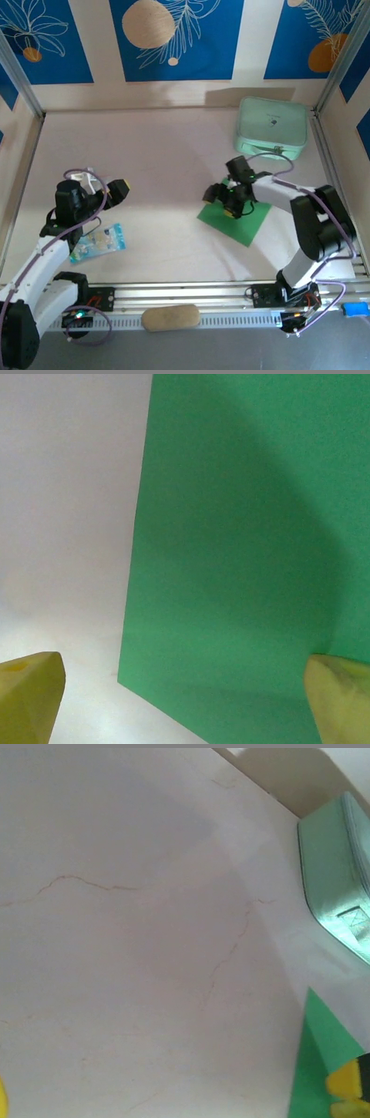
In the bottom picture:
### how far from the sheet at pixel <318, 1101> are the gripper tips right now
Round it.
Close to 14 inches.

